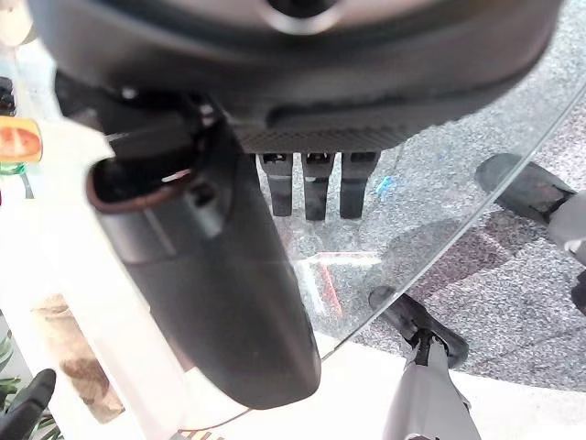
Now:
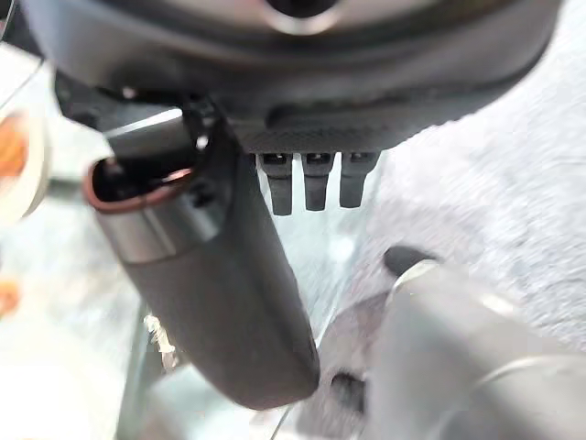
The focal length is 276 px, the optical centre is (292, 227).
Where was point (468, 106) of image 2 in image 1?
on the gripper
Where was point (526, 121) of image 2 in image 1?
out of view
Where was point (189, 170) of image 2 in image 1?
on the gripper
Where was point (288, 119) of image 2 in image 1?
on the gripper
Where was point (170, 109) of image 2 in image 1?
moved
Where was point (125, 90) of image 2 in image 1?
on the gripper
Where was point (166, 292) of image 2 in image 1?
on the gripper
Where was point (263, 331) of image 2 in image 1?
on the gripper
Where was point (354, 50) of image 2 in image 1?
on the gripper
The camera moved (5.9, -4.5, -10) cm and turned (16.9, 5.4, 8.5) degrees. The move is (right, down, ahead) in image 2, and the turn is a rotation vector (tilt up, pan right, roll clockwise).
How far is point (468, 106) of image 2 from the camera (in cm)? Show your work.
Same point in image 1: it moves with the camera, so can't triangulate
Depth ≈ 6.2 cm
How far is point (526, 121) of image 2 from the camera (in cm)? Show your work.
Same point in image 1: out of view, so can't triangulate
Depth ≈ 54.7 cm
